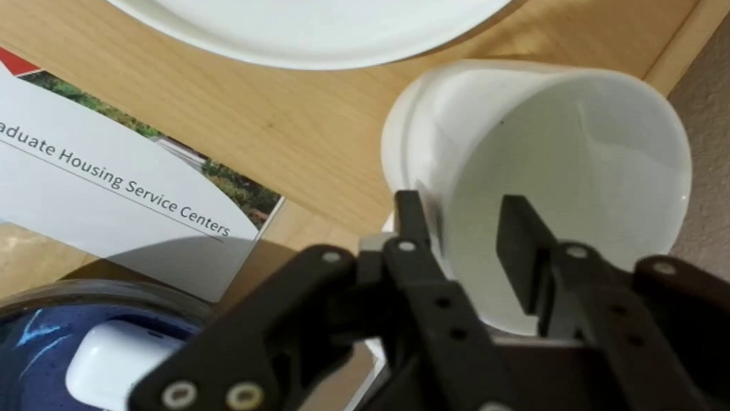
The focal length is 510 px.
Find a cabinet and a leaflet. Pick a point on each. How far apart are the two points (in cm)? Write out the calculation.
Cabinet: at (300, 130), depth ≈ 24.1 cm
Leaflet: at (104, 171), depth ≈ 25.5 cm
Offset in the image plane ≈ 10.1 cm
Depth offset = 25.5 − 24.1 = 1.4 cm
Straight-line distance = √(offset in the image plane² + depth offset²) = √(10.1² + 1.4²) = 10.2 cm
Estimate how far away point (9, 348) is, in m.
0.25
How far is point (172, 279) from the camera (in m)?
0.28
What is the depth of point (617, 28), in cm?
26.4
